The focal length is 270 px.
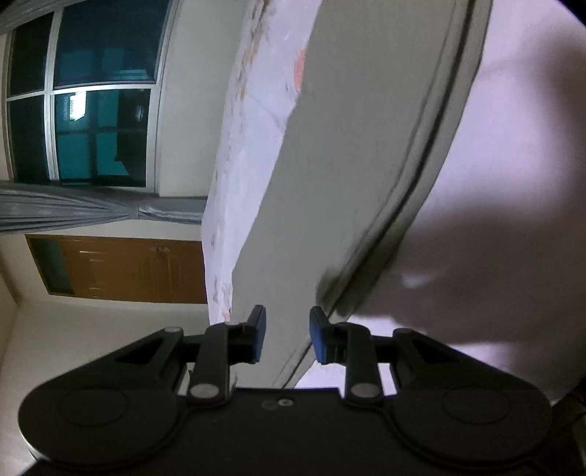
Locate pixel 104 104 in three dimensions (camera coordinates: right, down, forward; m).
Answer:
(-1.270, -1.004, 1.360)

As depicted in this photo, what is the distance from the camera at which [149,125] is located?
60.47 inches

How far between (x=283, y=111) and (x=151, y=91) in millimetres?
1692

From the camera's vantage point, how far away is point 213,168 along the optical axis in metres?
1.817

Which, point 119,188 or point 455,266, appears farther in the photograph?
point 119,188

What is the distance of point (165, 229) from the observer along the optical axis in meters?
2.032

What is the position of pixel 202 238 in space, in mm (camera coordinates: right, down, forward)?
(-494, -71, 1507)

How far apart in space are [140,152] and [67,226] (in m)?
0.835

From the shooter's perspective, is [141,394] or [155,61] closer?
[141,394]

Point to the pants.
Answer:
(351, 154)

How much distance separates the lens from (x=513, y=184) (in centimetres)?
6.5

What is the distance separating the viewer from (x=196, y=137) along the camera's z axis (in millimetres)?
1651

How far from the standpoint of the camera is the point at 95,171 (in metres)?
1.649

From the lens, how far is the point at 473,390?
0.159 ft

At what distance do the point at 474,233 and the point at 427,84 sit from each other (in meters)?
0.069

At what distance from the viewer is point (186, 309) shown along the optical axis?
105.88 inches

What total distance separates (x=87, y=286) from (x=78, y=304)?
33.7 centimetres

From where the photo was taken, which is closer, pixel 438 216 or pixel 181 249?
pixel 438 216
